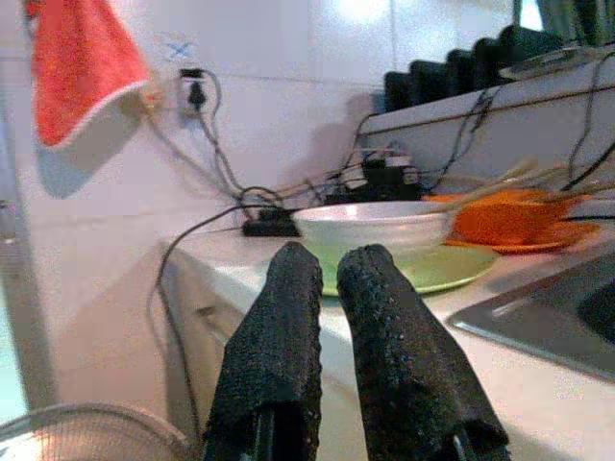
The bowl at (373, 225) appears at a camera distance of 12.0 in.
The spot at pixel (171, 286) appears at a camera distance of 28.7 in.
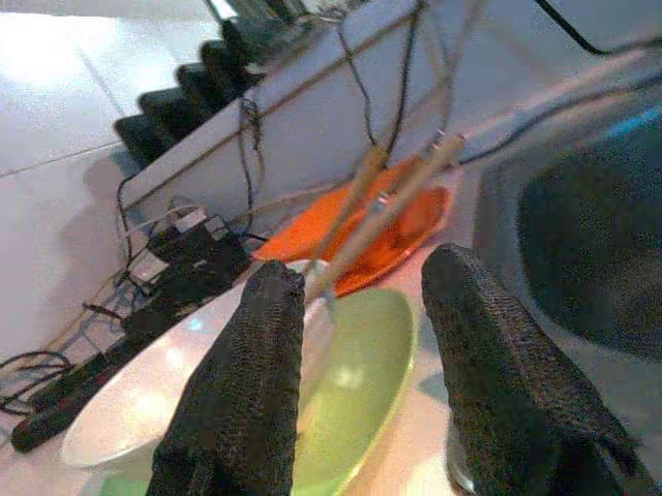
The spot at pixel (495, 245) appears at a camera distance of 12.4 in.
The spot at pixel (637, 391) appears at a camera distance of 5.8 in.
